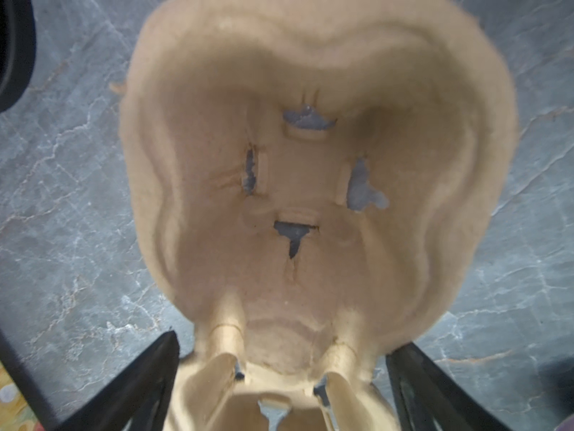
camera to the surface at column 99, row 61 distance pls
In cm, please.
around 10.5 cm

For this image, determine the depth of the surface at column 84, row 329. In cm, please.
around 15.8 cm

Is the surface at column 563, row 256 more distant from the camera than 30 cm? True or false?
false

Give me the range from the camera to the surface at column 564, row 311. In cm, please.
around 12.2 cm

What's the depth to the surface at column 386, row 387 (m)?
around 0.148 m

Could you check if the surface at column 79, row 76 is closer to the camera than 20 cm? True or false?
true

